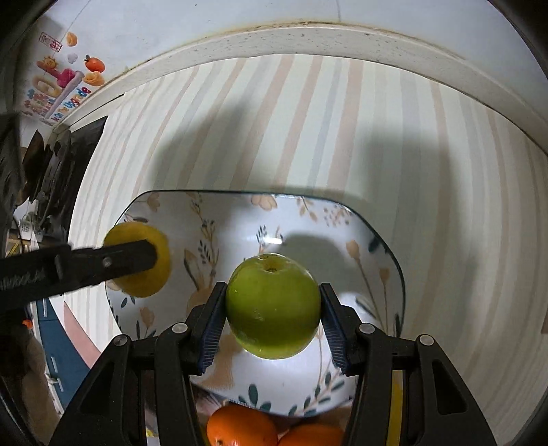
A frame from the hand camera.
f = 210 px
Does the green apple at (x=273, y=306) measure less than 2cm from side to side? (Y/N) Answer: N
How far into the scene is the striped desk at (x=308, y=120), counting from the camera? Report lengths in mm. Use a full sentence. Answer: Along the camera's viewing axis, the striped desk at (x=308, y=120) is 172mm out.
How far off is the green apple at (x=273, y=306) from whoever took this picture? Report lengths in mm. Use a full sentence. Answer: The green apple at (x=273, y=306) sits 89mm from the camera.
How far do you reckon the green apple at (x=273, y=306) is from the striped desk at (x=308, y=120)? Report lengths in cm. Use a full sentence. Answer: The real-world distance between the green apple at (x=273, y=306) and the striped desk at (x=308, y=120) is approximately 16.1cm.
